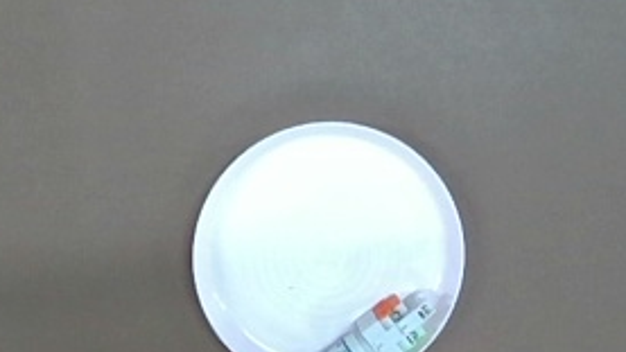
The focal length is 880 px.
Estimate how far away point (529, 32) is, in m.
0.583
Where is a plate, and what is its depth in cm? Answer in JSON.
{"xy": [328, 220], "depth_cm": 60.6}
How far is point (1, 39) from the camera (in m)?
0.587
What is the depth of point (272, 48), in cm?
58.7
